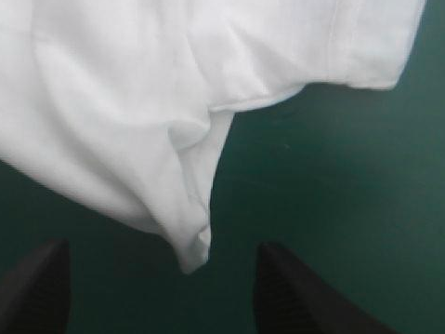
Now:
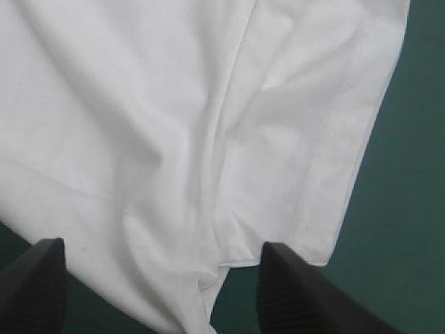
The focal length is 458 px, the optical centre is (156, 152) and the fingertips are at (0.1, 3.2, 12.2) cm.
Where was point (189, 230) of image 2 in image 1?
[147, 53]
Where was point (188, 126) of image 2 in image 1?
out of view
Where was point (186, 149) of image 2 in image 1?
out of view
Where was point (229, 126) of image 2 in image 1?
out of view
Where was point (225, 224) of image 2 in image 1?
[214, 39]
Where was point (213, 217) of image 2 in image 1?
[190, 27]
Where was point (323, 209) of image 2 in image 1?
out of view
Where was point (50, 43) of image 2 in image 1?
out of view
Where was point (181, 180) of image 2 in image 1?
out of view
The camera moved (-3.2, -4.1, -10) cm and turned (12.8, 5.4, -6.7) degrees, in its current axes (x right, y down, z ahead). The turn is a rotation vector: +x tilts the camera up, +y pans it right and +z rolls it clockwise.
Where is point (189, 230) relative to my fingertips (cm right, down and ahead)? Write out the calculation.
Same point in image 1: (147, 53)
Lens distortion: small
With the camera's turn undone = (147, 53) rotated by (-12.8, -5.4, 6.7) degrees = (110, 154)
Disparity in x = 110 - 189 = -79 px
Pixels from centre = 110 - 156 = -46 px
Depth = (focal length · move right - pixels from centre · move ahead) / disparity = (458 · (-3.2) - (-46) · (-10)) / (-79) = (-1465.6 - 460) / (-79) = -1925.6 / (-79) = 24.4 cm
Right of the camera = (x - centre x) · depth / focal length = (189 - 156) · 24.4 / 458 = 1.8 cm
Down from the camera = (y - centre y) · depth / focal length = (230 - 152) · 24.4 / 458 = 4.2 cm
From the fingertips = (right, down, depth) - fingertips = (1.8, 4.2, 24.4) - (0.1, 3.2, 12.2) = (1.7, 1.0, 12.2) cm
Between the fingers? no
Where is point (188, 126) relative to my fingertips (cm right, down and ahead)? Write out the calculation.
Same point in image 1: out of view, so can't triangulate
Estimated depth ≈ 25.4 cm
Right of the camera = (x - centre x) · depth / focal length = (188 - 156) · 25.4 / 458 = 1.8 cm
Down from the camera = (y - centre y) · depth / focal length = (126 - 152) · 25.4 / 458 = -1.4 cm
From the fingertips = (right, down, depth) - fingertips = (1.8, -1.4, 25.4) - (0.1, 3.2, 12.2) = (1.7, -4.6, 13.2) cm
Between the fingers? no
